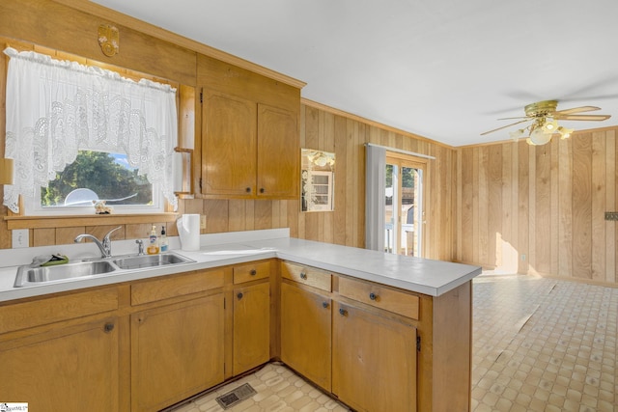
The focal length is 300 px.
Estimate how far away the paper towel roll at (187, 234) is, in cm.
221.5
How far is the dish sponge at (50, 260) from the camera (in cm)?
171.7
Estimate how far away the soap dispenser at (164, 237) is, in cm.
215.2
